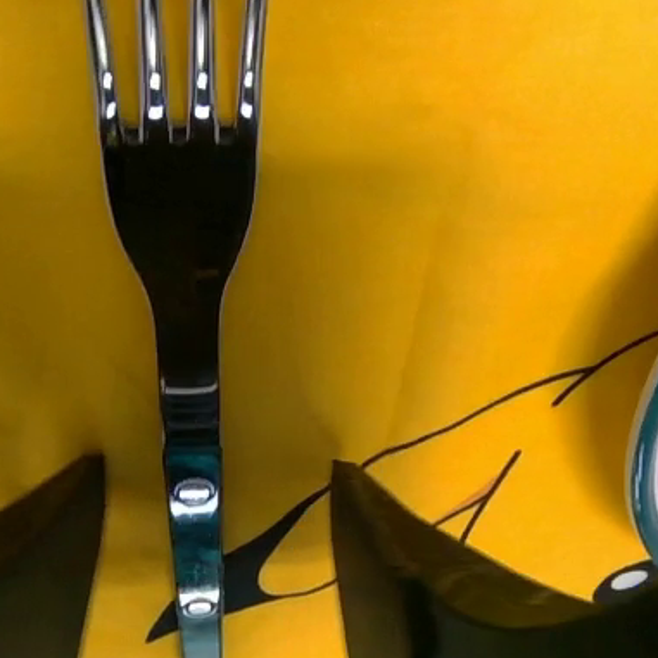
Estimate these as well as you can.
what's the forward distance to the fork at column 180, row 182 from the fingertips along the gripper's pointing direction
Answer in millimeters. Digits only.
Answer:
10
